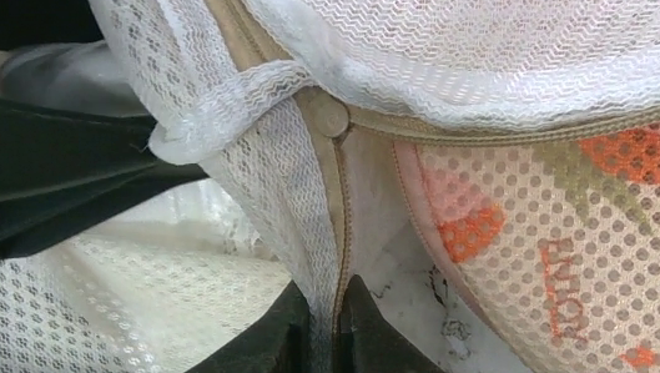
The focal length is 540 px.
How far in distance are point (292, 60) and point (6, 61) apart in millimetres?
92

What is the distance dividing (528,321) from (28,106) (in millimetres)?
107

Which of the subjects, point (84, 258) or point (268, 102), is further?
point (84, 258)

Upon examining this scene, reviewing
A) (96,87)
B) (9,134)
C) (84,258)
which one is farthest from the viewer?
(84,258)

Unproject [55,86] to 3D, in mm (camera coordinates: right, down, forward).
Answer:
(-73, -26, 148)

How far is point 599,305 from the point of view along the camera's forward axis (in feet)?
0.337

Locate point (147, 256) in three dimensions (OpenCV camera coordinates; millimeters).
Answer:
(-58, 22, 173)

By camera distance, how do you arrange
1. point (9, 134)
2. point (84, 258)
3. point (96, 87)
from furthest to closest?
1. point (84, 258)
2. point (96, 87)
3. point (9, 134)

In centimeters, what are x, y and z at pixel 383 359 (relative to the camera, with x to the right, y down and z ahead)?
(0.9, 2.8, 8.4)

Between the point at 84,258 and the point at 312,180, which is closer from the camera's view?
the point at 312,180

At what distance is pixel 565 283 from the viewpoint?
10.5 centimetres

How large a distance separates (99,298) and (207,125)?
97mm

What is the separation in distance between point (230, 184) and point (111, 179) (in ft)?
0.124

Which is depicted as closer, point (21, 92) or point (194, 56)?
point (194, 56)

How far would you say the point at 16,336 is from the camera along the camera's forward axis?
0.179 meters

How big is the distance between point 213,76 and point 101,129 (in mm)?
27

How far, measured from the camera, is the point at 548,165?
105 millimetres

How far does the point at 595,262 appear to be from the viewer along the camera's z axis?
4.05 inches

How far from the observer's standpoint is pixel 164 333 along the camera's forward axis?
17.8 cm

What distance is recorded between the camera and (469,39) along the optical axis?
10.6 cm

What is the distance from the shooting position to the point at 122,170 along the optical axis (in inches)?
4.73

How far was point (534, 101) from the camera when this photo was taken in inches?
3.91
